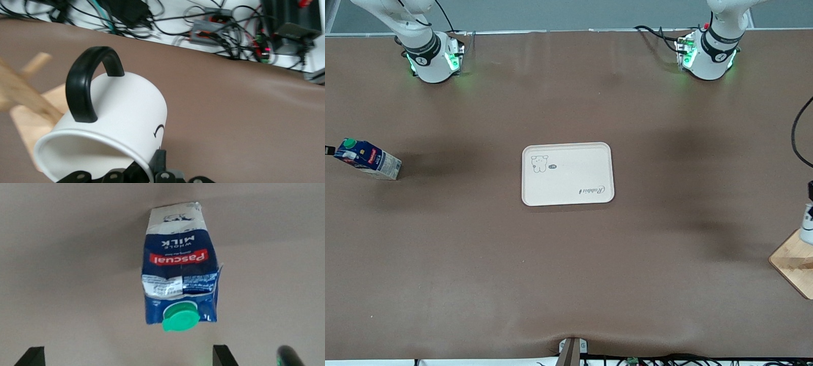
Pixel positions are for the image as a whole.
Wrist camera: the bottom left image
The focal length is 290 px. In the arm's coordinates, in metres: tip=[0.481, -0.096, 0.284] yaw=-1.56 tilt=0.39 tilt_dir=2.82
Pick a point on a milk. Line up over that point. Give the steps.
Milk: pixel (180, 264)
Where the gripper would land: (163, 195)
Offset right in the picture: about 0.029 m
Offset up in the picture: about -0.011 m
Picture right, in the arm's axes = (cos(yaw), sin(yaw)) = (cos(-1.56), sin(-1.56)) = (0.011, -1.000)
Picture up, in the arm's axes = (-sin(yaw), cos(yaw)) = (1.000, 0.011)
Move = offset right * picture right + offset up * picture up = 0.029 * (0.011, -1.000) + (-0.011) * (1.000, 0.011) = (-0.011, -0.029) m
Goal = tip + move = (0.481, -0.096) + (-0.011, -0.029) = (0.470, -0.125) m
Length of the move = sqrt((-0.011)^2 + (-0.029)^2) = 0.031 m
Lined up before moving (within 0.02 m)? 0.031 >= 0.02, so no
